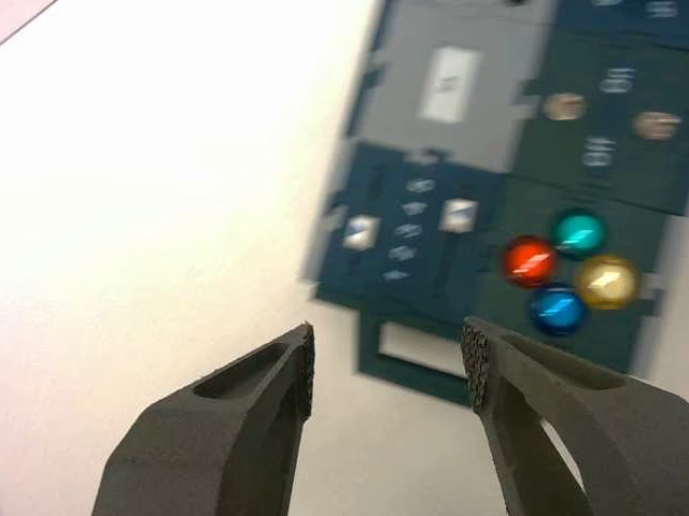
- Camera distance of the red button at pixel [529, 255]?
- 10.8 in.
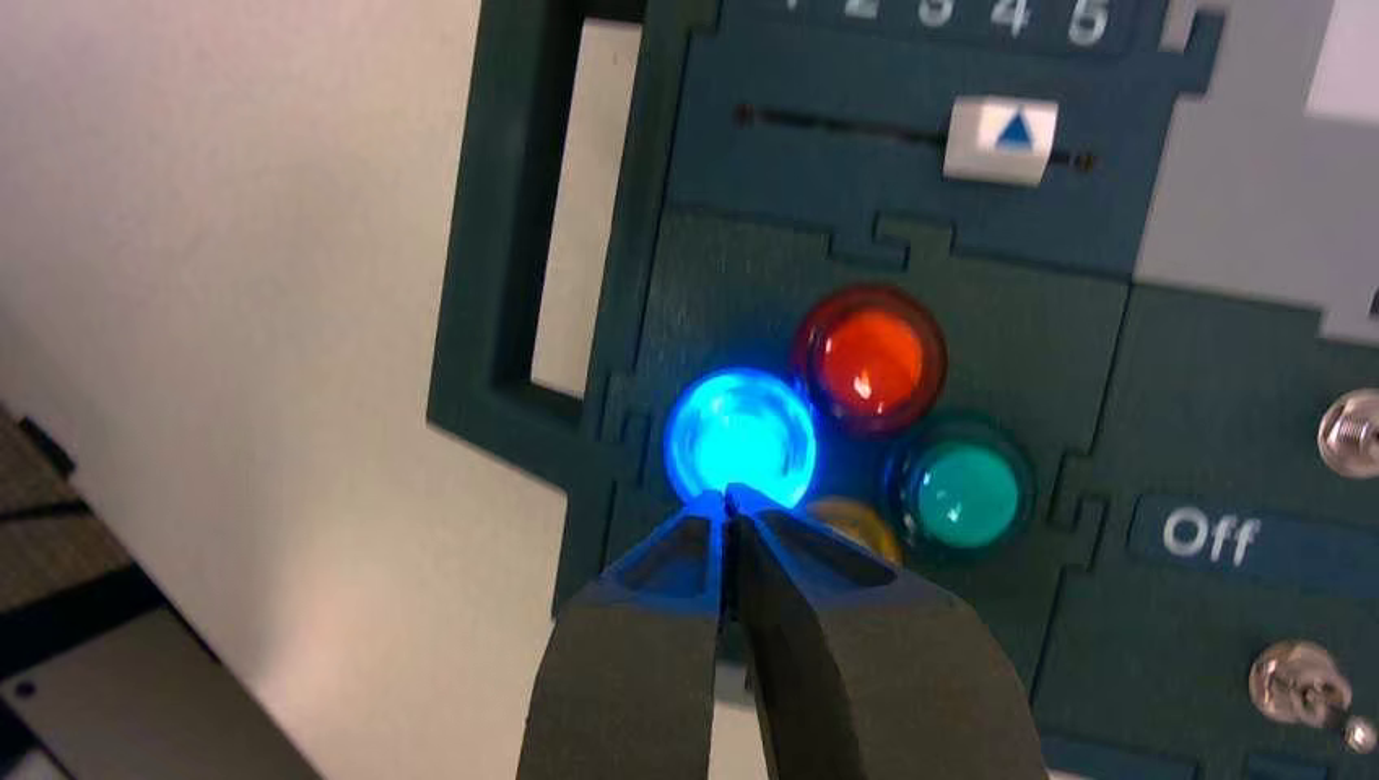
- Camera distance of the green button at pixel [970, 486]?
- 5.4 in.
